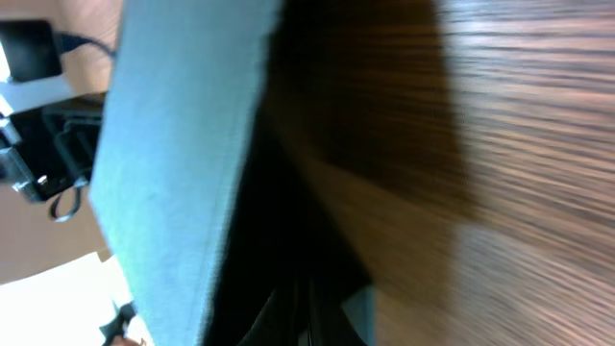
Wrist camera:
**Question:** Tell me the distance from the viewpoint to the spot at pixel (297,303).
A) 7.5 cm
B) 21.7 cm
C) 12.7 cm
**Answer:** A)

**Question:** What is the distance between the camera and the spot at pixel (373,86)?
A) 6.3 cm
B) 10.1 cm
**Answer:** B)

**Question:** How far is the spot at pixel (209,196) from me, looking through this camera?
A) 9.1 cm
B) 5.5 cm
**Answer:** A)

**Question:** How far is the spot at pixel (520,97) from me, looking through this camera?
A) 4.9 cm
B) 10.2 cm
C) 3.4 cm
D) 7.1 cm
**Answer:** D)

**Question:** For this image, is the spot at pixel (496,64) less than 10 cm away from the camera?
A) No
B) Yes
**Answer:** B)

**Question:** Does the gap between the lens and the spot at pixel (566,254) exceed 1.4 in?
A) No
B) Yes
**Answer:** B)

